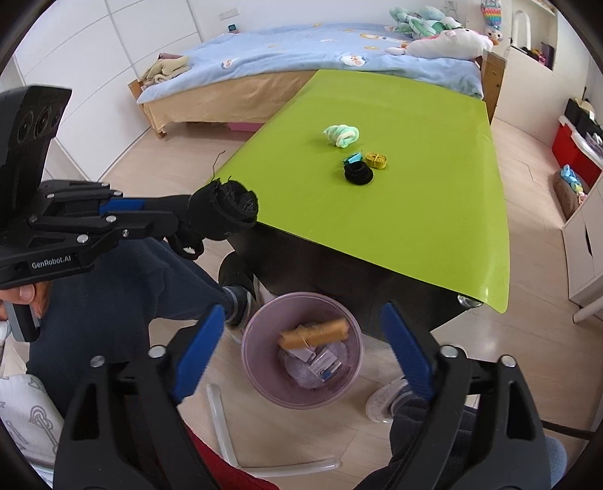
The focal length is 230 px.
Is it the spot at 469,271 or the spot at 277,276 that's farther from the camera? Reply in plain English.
That's the spot at 277,276.
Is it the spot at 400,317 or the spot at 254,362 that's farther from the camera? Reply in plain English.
That's the spot at 254,362.
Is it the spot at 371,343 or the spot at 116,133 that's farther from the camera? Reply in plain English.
That's the spot at 116,133.
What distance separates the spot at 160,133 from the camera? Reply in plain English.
It's about 136.1 centimeters away.
